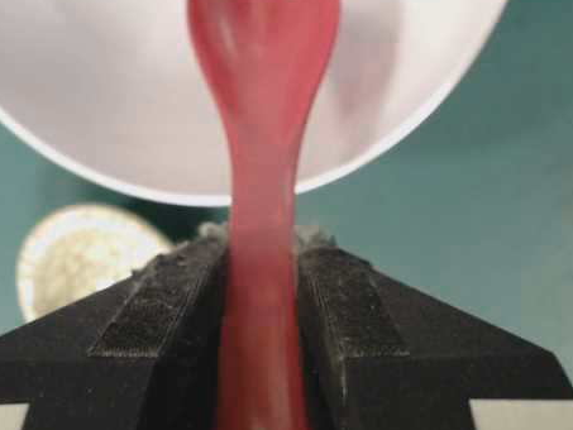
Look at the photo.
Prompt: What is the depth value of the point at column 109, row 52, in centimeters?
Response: 24.4 cm

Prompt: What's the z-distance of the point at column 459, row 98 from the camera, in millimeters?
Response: 260 mm

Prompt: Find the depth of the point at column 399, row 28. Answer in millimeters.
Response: 222 mm

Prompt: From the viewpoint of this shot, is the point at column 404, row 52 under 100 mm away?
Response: nope

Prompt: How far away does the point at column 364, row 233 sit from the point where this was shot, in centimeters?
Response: 27.9 cm

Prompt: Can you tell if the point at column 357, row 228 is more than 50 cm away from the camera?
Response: nope

